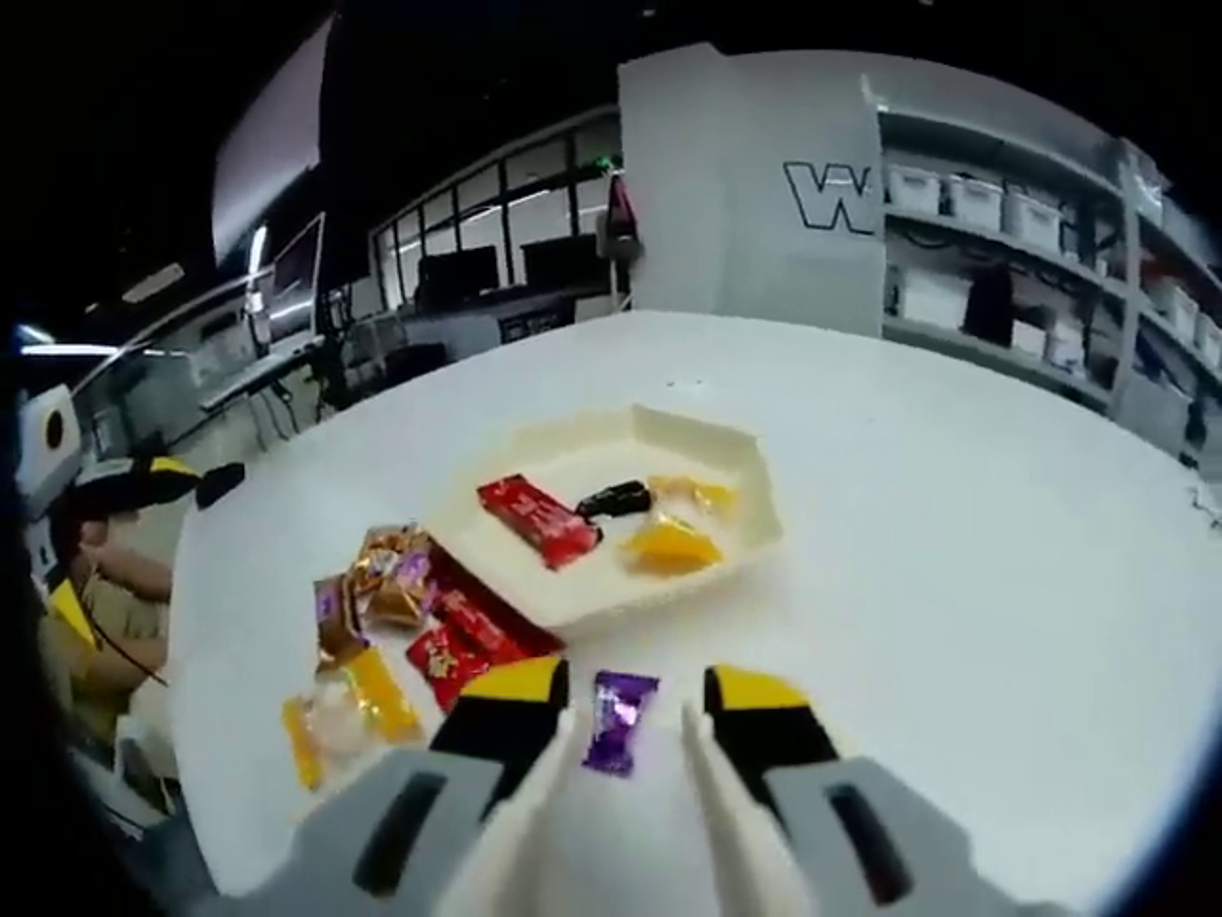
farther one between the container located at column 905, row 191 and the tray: the container
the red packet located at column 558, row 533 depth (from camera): 8.6 in
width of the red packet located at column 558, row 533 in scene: 1.2 in
